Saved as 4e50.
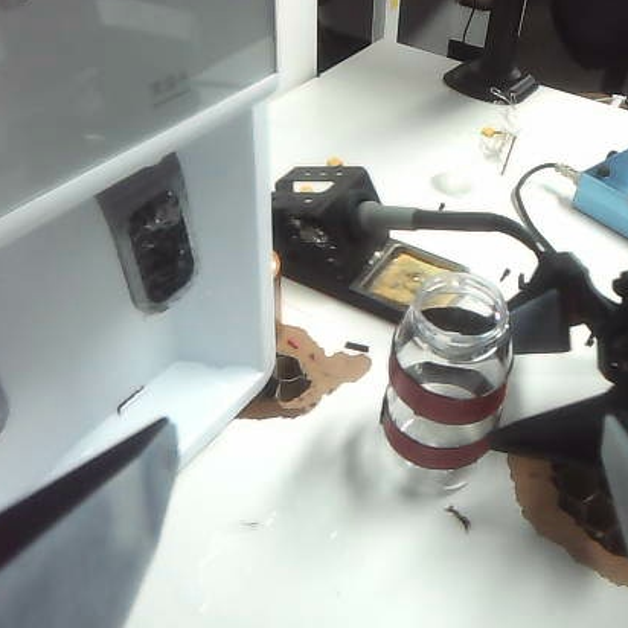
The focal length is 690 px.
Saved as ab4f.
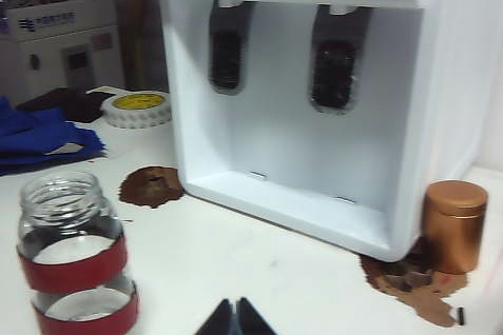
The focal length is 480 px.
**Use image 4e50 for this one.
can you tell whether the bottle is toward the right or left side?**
right

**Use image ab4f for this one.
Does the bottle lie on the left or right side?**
left

